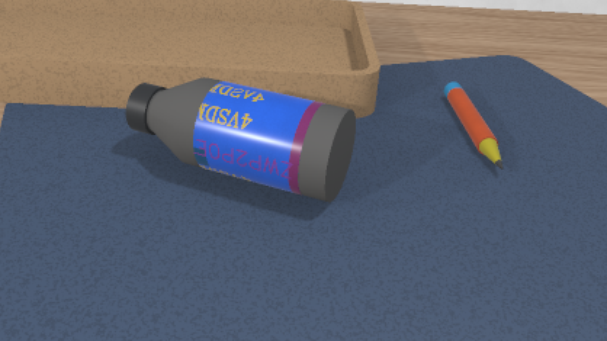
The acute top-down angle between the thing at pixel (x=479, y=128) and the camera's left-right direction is 88 degrees.
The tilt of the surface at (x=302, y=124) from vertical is 58 degrees.
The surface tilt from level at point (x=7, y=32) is 0 degrees.
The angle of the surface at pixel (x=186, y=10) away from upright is 1 degree.
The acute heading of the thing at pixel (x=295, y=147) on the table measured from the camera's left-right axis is 22 degrees.
